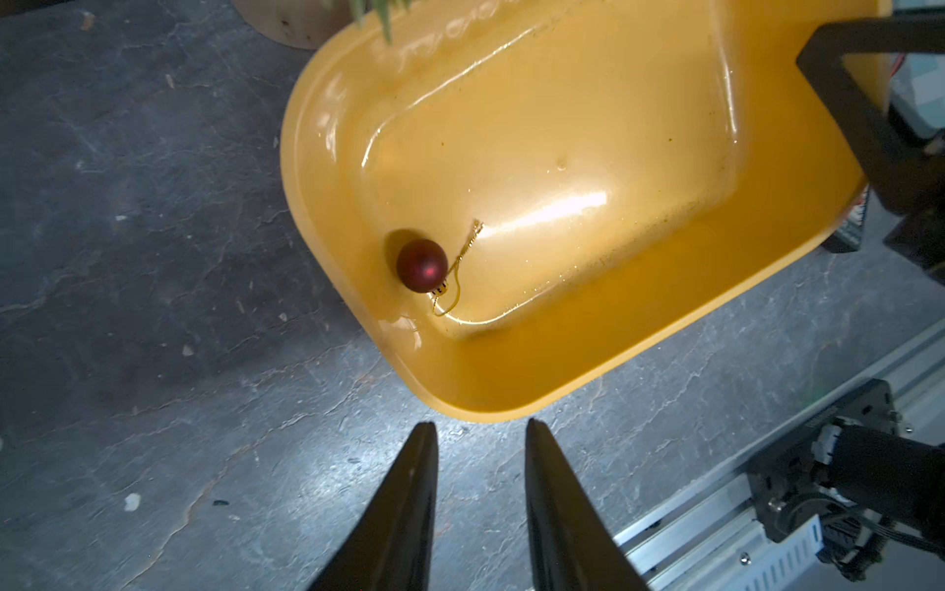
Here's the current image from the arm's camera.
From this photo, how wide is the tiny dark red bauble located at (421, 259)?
2.7 centimeters
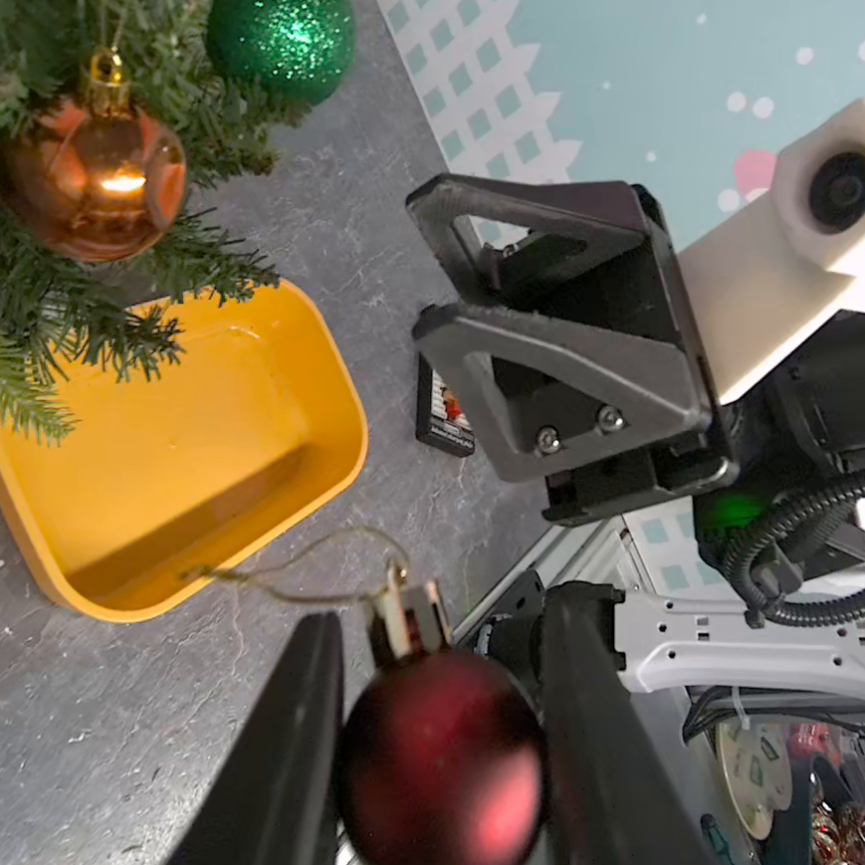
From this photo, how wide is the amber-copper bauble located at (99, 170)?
4.5 centimeters
